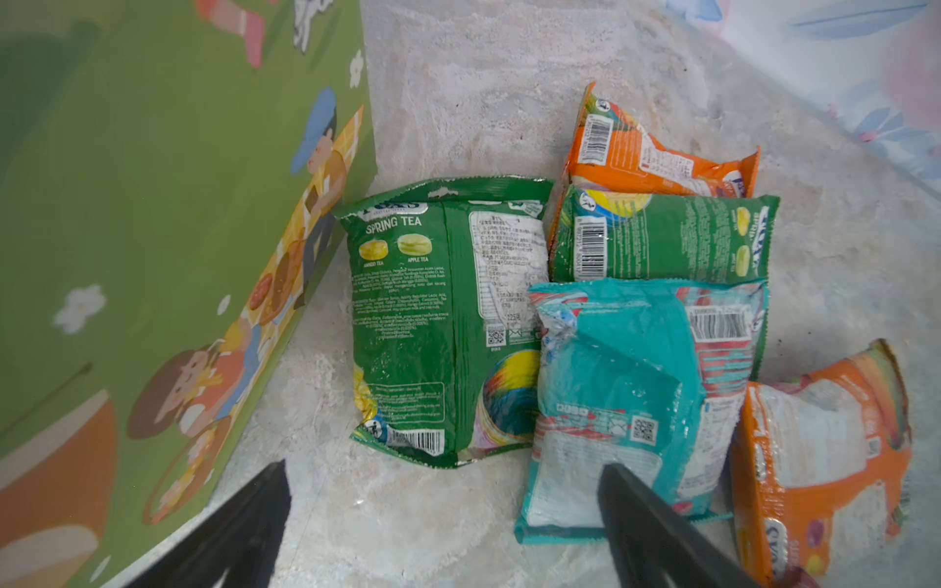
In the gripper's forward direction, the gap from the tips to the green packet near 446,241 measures 4.4 inches.
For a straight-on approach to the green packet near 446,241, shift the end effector 0.1 inches to the right and 1.2 inches up.
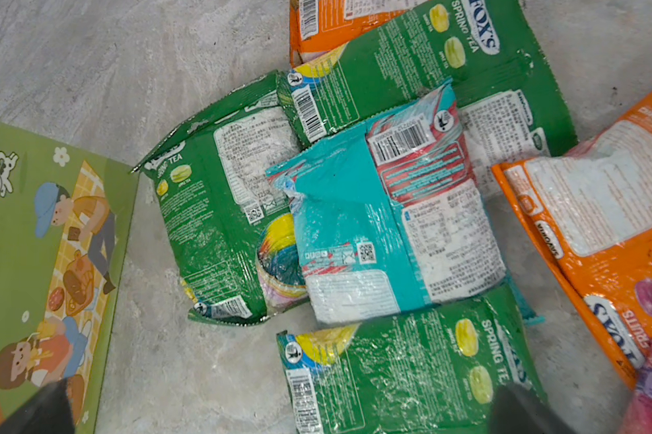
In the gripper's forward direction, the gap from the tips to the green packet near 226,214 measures 8.2 inches.
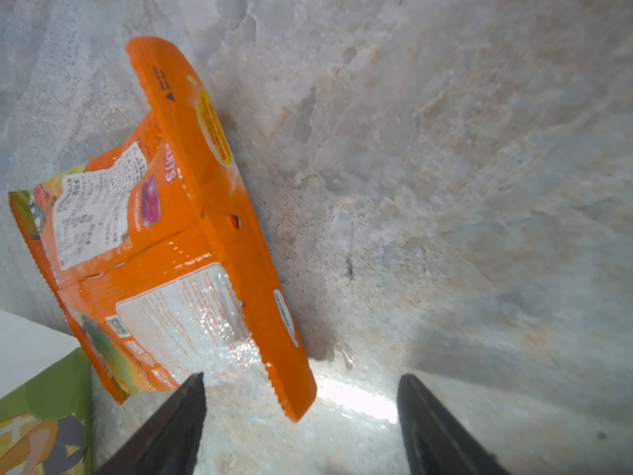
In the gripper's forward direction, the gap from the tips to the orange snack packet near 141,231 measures 1.4 inches.
